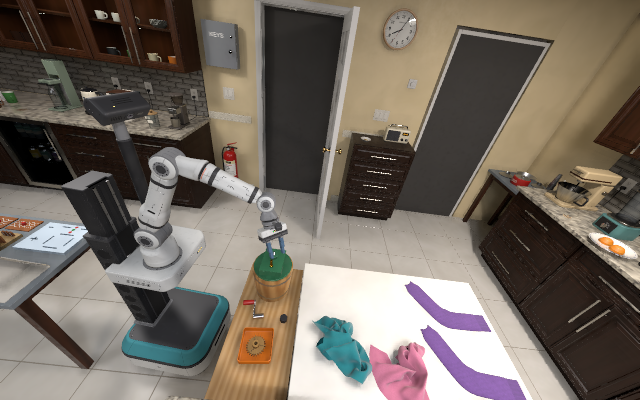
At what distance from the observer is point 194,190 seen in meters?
2.52

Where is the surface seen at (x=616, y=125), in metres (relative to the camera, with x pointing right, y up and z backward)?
(2.235, 0.562, -1.754)

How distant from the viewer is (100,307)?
1704 mm

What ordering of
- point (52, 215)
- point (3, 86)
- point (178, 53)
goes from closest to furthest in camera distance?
point (178, 53) → point (52, 215) → point (3, 86)

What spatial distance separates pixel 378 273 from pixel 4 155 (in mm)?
3731

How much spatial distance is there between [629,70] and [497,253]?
1.88 m

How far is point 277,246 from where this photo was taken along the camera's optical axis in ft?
7.87

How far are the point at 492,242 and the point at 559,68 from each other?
1768mm

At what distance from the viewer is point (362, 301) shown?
109.9cm

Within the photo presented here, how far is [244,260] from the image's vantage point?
220.5 cm

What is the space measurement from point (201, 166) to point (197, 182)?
1.98 meters

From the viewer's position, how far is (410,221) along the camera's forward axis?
119.65 inches

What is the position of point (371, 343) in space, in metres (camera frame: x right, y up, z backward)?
(0.210, -0.586, -0.950)

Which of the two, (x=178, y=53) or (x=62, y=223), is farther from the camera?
(x=178, y=53)

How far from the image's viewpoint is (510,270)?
2158mm

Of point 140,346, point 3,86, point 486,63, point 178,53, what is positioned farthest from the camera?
point 3,86

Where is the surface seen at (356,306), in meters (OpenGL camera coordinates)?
(0.169, -0.492, -1.075)

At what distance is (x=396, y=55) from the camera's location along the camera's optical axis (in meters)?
2.21

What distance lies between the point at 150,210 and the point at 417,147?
261.8 cm

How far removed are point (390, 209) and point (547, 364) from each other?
1.76 metres

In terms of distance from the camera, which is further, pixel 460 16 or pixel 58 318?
pixel 460 16

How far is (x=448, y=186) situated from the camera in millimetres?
2977

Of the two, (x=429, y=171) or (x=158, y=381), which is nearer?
(x=158, y=381)
